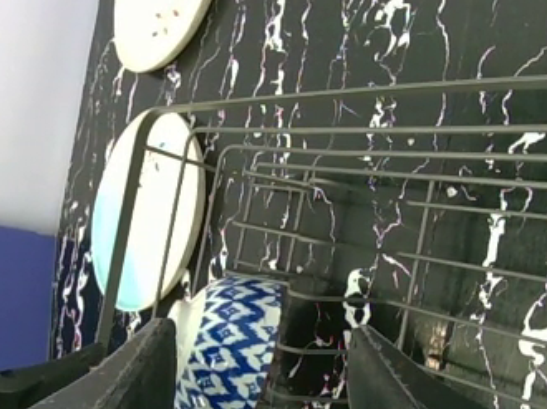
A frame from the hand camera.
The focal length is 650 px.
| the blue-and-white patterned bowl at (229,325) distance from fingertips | 23.8 cm |
